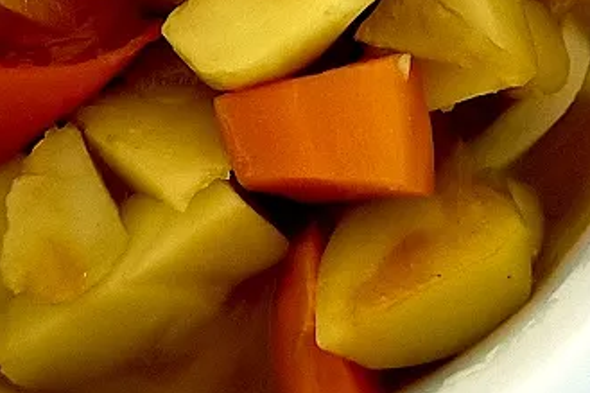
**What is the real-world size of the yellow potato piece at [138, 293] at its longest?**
About 3.8 centimetres.

